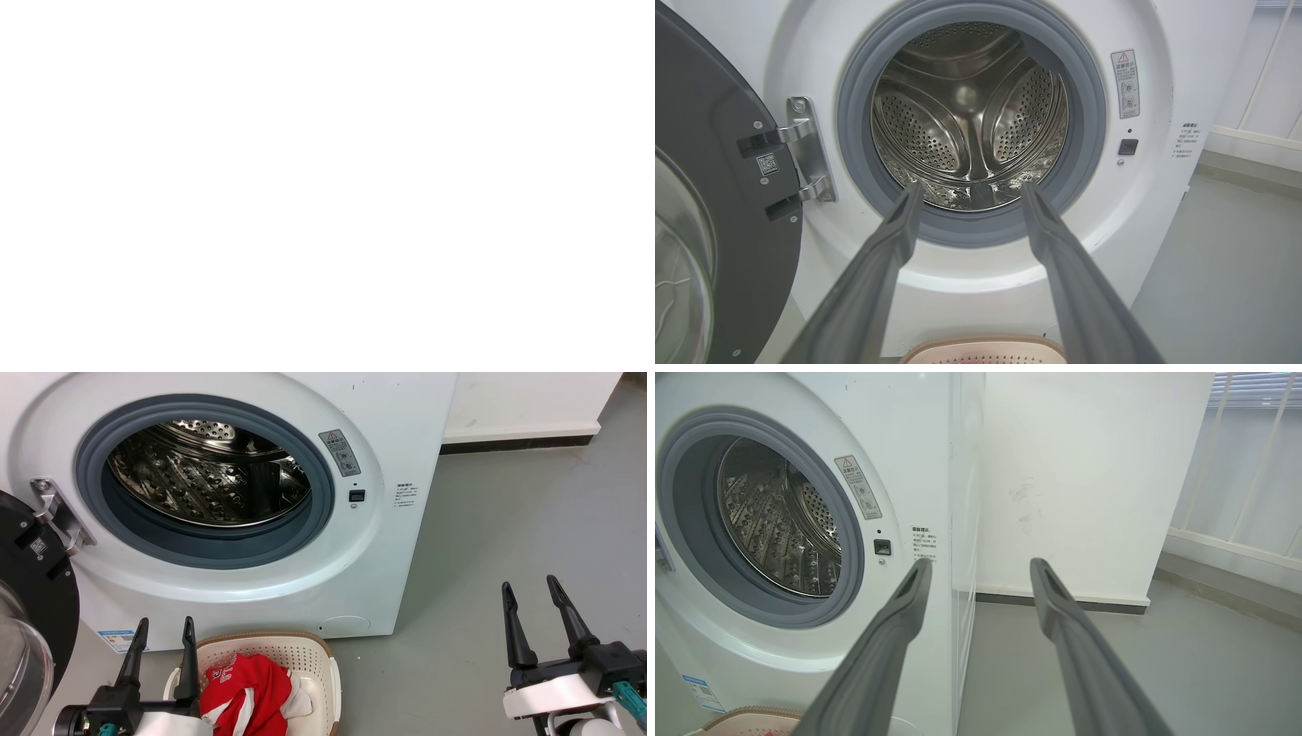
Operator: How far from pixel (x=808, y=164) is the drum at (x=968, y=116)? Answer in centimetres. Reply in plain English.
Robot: They're about 45.3 centimeters apart.
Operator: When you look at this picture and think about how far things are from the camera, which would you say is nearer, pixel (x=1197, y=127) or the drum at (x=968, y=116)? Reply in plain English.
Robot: pixel (x=1197, y=127)
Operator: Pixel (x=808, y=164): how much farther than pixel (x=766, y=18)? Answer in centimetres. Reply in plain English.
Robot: The gap is 8.6 centimeters.
